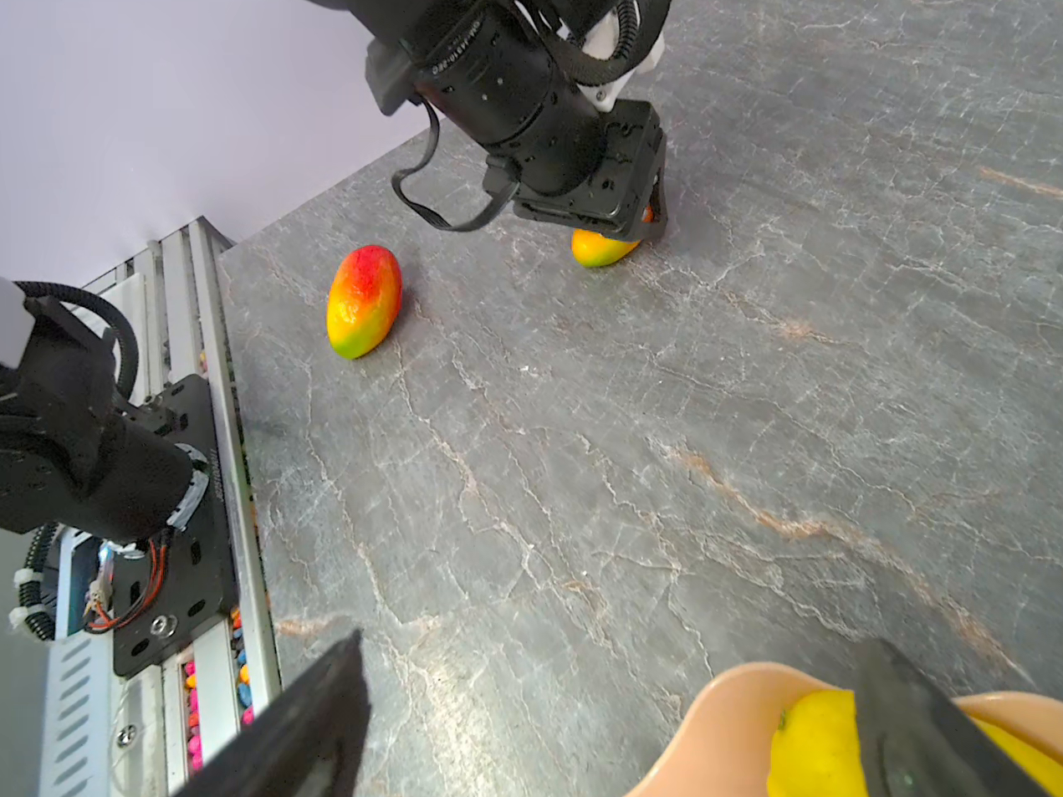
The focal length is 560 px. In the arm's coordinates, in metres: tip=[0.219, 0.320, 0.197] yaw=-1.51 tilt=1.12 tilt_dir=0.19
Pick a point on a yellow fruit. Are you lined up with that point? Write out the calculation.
Yellow fruit: pixel (814, 780)
Going straight down, the gripper lands at: (691, 735)
Offset right in the picture: about 0.036 m
Offset up in the picture: about -0.012 m
Picture right, in the arm's axes = (cos(yaw), sin(yaw)) = (cos(-1.51), sin(-1.51)) = (0.061, -0.998)
Picture up, in the arm's axes = (-sin(yaw), cos(yaw)) = (0.998, 0.061)
Move = offset right * picture right + offset up * picture up = 0.036 * (0.061, -0.998) + (-0.012) * (0.998, 0.061) = (-0.010, -0.037) m
Goal = tip + move = (0.219, 0.320) + (-0.010, -0.037) = (0.209, 0.283) m
Distance to move = sqrt((-0.010)^2 + (-0.037)^2) = 0.038 m
Lined up (within 0.02 m)? 0.038 >= 0.02, so no
